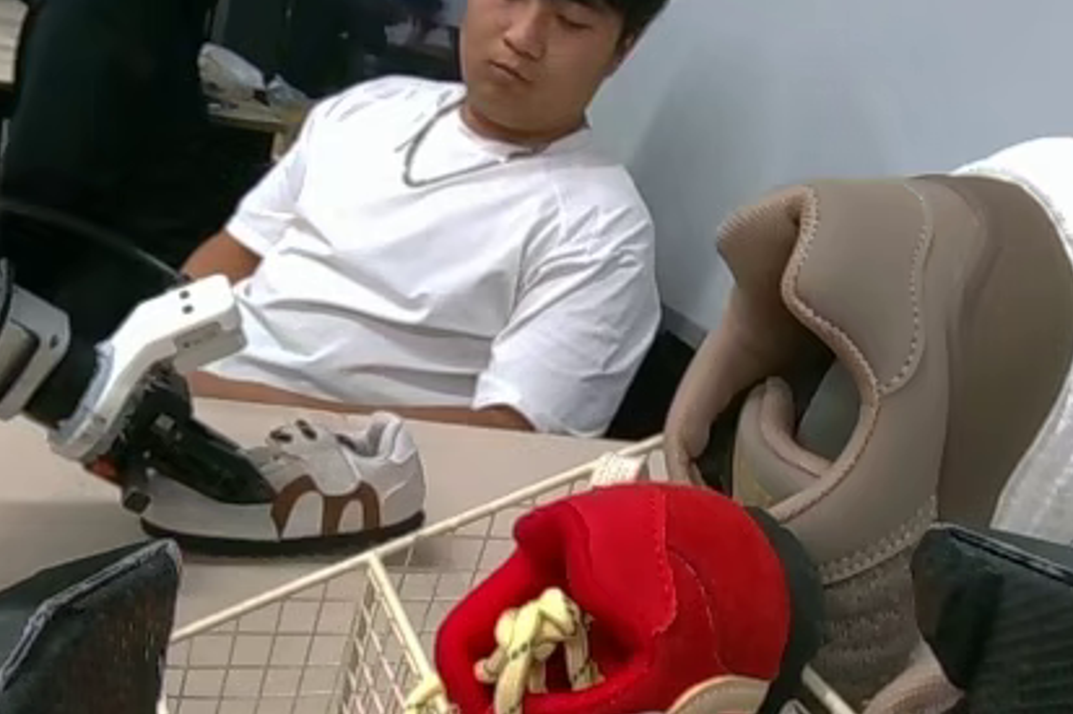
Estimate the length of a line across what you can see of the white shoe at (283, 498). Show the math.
Real size ≈ 6.8 cm
Edges: (281, 427), (286, 552)
Size in the image = √((286 - 281)² + (552 - 427)²) = 125 px
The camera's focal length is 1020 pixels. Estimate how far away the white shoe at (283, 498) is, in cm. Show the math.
Depth = focal length × real size / size in the image = 1020 × 6.8 / 125 = 55.5 cm
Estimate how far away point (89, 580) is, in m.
0.09
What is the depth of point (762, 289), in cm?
26.6
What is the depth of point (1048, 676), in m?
0.08
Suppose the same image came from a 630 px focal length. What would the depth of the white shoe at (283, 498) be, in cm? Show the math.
Depth = focal length × real size / size in the image = 630 × 6.8 / 125 = 34.3 cm
